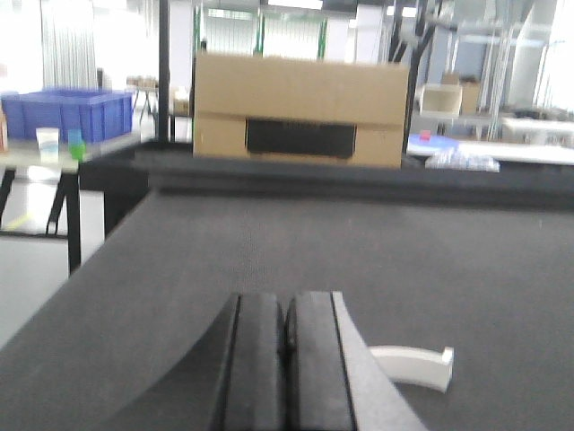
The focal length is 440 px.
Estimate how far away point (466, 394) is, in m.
0.379
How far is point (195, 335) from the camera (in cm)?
43.9
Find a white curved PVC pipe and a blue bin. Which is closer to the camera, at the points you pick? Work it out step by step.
White curved PVC pipe: pixel (413, 365), depth ≈ 38.7 cm
Blue bin: pixel (100, 114), depth ≈ 152.6 cm
Comparison: 38.7 < 152.6
Answer: white curved PVC pipe
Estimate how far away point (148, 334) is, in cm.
43.7
